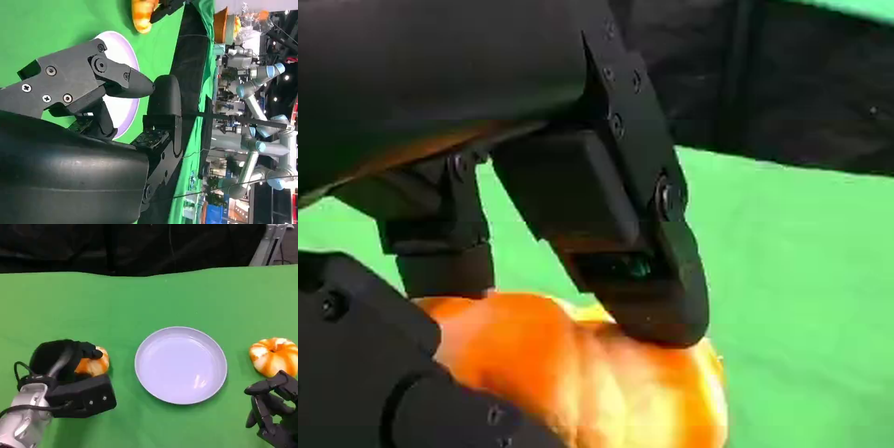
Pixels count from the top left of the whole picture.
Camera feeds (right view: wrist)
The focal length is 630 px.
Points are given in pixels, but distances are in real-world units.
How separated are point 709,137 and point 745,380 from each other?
0.57m

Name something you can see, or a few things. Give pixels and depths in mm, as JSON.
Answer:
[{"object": "bread roll", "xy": [575, 426], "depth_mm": 144}]

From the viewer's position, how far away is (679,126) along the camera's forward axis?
77.7 centimetres

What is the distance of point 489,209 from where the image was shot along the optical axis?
38.7 cm

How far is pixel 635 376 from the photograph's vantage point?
15.7cm

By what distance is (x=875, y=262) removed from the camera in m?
0.33

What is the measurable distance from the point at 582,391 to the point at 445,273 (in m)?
0.05

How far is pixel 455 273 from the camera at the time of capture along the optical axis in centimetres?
16.3

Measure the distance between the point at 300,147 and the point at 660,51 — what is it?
722 mm

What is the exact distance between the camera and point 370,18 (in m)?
0.07

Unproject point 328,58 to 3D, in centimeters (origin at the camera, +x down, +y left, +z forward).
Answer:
(-1.7, 2.7, 6.4)

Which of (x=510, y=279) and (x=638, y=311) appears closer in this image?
(x=638, y=311)

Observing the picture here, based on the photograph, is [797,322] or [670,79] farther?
[670,79]

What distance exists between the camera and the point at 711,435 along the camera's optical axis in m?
0.16

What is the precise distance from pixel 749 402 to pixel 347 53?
196 millimetres

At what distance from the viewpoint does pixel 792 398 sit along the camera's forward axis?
22.6 cm

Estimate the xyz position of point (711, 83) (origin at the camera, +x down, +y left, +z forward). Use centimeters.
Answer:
(-16.4, -13.5, 74.9)

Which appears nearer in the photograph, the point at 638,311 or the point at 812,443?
the point at 638,311
